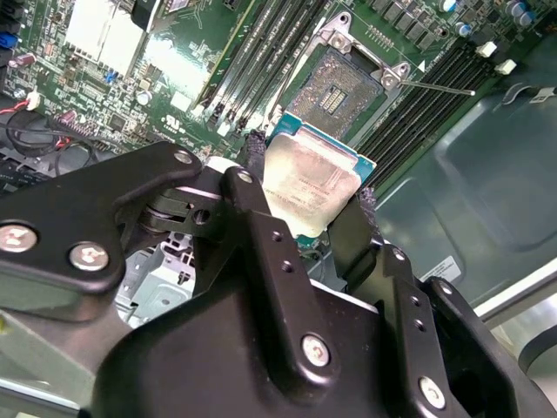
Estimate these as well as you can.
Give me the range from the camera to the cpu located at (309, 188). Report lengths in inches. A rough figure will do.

6 inches

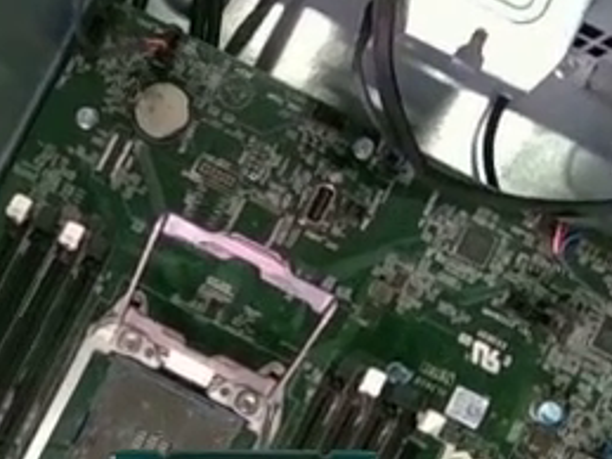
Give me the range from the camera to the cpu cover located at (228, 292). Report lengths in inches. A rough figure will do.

13 inches

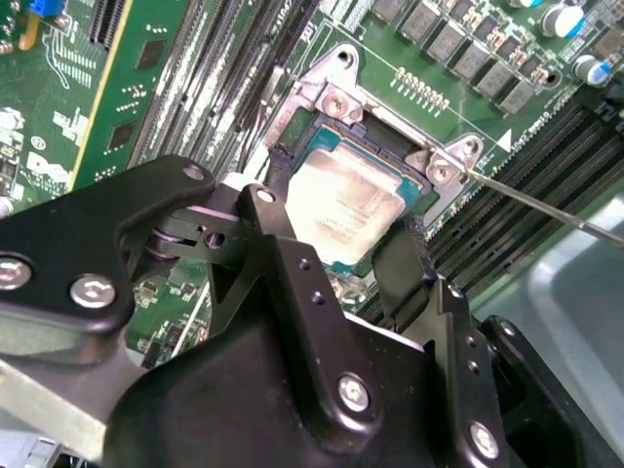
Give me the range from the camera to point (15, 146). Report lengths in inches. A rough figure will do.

6 inches

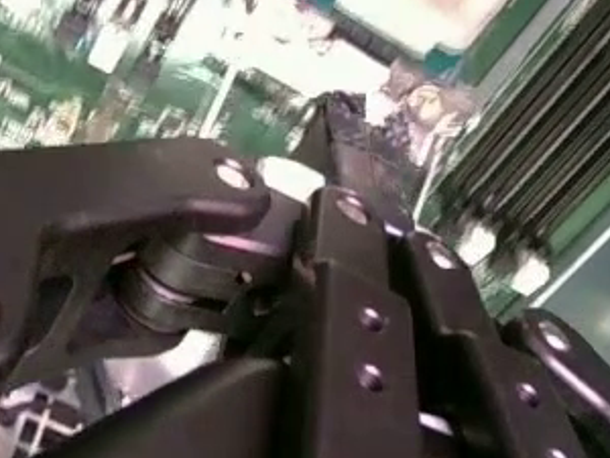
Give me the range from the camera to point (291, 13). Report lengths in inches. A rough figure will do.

8 inches

